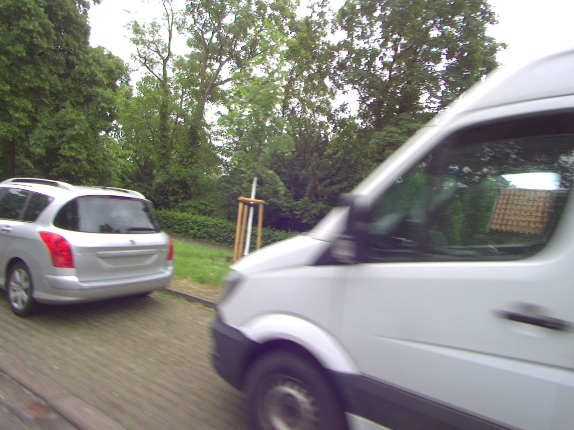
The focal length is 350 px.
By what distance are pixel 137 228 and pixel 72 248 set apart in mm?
781

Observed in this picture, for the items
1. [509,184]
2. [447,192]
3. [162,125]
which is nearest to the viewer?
[509,184]

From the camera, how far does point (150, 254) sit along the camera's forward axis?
4.58m

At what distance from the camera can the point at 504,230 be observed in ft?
5.19

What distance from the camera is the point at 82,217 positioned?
4060 millimetres

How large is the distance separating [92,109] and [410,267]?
738 inches

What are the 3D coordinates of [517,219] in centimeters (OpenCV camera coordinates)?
(101, 2, 155)

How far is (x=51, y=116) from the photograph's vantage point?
15795 millimetres

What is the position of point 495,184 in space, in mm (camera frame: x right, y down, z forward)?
(953, -131, 1616)

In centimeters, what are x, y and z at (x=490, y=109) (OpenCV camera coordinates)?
(95, -48, 166)

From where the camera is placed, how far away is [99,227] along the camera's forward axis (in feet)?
13.4

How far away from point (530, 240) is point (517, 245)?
6 centimetres

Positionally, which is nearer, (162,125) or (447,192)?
(447,192)

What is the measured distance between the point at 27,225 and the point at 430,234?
4410 mm

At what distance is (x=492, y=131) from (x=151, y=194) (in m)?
24.7

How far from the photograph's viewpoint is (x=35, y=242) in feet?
13.0

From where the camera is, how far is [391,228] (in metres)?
1.81

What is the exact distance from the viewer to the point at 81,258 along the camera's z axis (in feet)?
12.8

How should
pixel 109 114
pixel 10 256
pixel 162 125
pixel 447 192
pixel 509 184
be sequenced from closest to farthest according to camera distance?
pixel 509 184
pixel 447 192
pixel 10 256
pixel 109 114
pixel 162 125

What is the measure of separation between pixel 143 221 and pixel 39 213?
1093 mm

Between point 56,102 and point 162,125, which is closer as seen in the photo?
point 56,102

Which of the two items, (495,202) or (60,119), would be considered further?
(60,119)

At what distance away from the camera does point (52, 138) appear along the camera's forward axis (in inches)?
692
